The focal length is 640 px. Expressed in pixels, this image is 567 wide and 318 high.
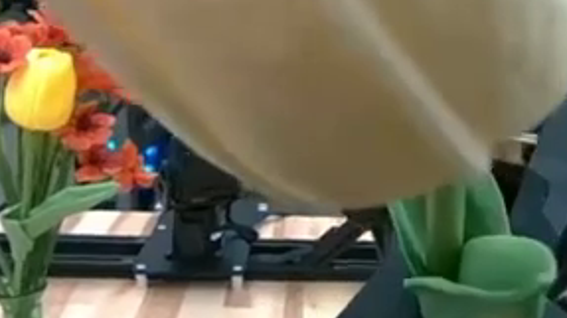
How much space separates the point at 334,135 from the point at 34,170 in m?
0.390

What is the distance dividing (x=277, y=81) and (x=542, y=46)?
0.029 metres

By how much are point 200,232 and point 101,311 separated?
134mm

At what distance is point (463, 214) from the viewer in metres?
0.081

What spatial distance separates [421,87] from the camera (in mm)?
66

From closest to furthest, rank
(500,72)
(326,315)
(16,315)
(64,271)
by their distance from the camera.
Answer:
(500,72) < (16,315) < (326,315) < (64,271)

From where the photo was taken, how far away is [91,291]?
29.54 inches

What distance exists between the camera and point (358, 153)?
0.234 feet

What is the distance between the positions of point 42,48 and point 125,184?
0.096 metres

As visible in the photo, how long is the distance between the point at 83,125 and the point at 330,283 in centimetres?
42.2

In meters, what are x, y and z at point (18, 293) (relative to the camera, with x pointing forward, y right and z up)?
(0.500, -0.190, -0.098)

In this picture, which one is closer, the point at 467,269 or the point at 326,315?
the point at 467,269

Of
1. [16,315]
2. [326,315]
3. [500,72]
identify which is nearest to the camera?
[500,72]

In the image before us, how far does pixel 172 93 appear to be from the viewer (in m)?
0.071

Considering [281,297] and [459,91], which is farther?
[281,297]

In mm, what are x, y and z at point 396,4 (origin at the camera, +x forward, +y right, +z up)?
(62, 11, 15)

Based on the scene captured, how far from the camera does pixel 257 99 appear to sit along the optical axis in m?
0.069

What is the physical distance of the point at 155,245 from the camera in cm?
80.2

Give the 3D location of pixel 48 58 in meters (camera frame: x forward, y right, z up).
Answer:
(0.375, -0.127, 0.055)

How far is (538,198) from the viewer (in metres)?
0.144

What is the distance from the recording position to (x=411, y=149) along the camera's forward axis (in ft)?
0.230
